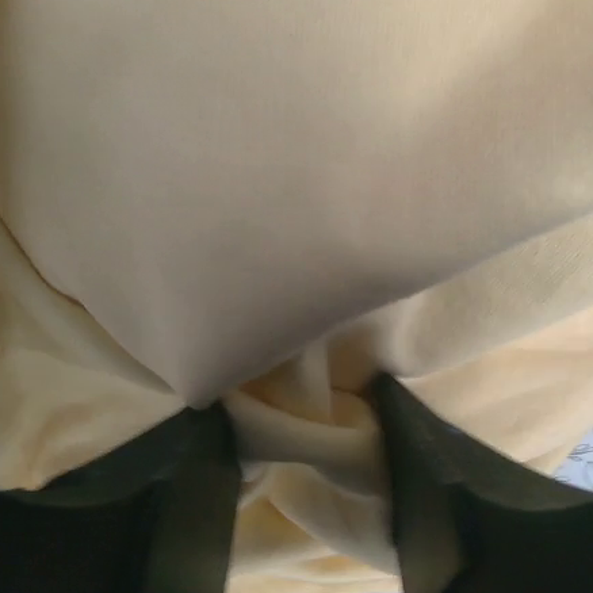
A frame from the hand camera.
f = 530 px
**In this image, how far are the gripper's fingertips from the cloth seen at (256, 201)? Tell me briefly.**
Looks like 5.4 centimetres.

